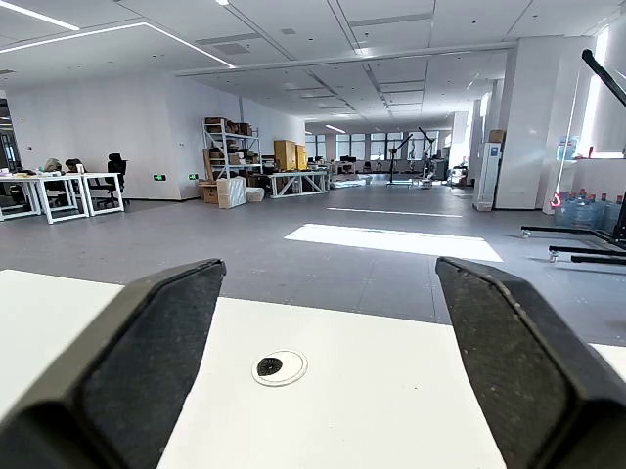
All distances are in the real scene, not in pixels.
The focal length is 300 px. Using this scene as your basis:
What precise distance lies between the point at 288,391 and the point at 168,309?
0.843 feet

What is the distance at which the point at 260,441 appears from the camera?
0.242 metres

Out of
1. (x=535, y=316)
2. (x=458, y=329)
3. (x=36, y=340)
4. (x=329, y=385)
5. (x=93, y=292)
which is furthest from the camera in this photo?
(x=93, y=292)

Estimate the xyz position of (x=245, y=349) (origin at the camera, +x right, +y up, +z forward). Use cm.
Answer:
(-9.6, -12.1, 35.8)

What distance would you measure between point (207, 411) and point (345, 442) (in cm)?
12.7

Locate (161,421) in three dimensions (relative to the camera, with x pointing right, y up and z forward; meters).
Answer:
(-0.037, -0.039, 0.066)

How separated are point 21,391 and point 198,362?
0.361 metres

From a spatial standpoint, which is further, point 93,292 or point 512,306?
point 93,292

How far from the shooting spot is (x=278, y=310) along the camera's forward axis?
1.458 ft

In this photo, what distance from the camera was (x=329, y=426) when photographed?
10.04 inches

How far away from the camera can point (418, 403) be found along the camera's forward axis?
27.9cm

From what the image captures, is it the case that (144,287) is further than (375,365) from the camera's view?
No

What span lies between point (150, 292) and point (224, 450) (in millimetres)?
229

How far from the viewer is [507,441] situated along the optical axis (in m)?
0.064

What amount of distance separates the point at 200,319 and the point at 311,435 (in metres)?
0.214

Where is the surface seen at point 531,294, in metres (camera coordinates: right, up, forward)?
(0.045, -0.010, 0.065)

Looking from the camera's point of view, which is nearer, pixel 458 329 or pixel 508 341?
pixel 508 341

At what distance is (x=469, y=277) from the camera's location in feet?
0.262

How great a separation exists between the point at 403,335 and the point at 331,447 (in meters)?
0.180

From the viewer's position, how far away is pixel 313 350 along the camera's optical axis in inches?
13.97

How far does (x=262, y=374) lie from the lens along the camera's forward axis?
1.038 ft

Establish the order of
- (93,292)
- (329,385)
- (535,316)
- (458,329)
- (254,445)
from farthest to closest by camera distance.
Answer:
(93,292)
(329,385)
(254,445)
(458,329)
(535,316)

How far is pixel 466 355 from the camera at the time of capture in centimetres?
8.2
